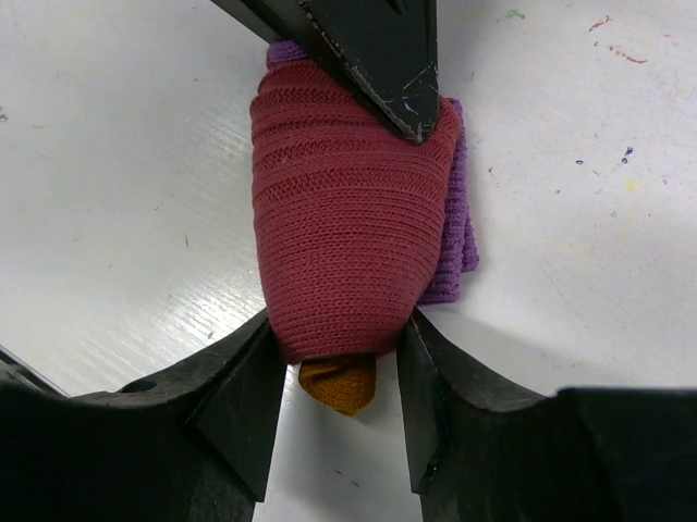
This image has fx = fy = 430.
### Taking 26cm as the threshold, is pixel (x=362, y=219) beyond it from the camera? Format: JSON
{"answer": false}

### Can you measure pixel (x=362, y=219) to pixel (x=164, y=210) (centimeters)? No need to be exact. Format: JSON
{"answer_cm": 9}

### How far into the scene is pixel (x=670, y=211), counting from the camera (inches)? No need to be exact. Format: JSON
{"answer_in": 6}

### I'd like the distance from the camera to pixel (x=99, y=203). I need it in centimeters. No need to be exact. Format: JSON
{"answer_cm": 18}

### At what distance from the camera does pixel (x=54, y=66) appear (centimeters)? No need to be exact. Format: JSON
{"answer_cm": 19}

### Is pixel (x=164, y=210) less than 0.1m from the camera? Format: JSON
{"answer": false}

